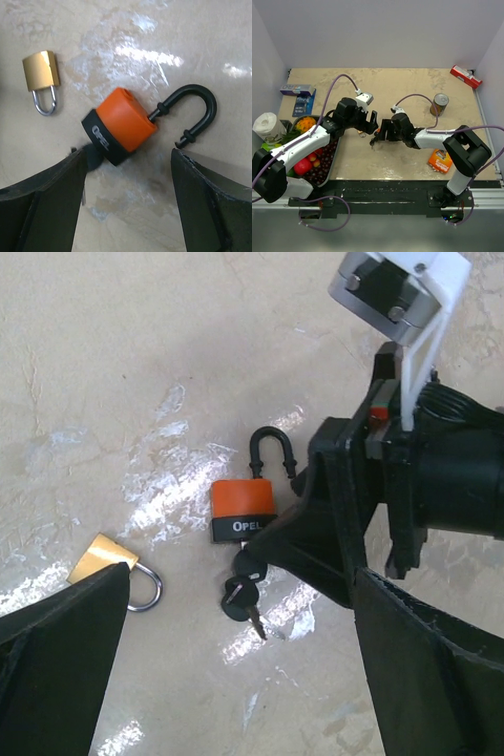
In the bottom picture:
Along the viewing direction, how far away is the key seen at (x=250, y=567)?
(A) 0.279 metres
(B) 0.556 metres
A
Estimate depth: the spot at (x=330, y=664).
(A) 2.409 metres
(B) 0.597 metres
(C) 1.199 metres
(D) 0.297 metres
D
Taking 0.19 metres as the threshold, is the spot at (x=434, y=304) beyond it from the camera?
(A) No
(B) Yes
A
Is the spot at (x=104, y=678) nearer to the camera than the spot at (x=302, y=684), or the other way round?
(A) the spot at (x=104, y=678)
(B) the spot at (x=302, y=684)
A
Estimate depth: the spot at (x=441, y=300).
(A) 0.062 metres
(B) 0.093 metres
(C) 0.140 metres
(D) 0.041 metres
C
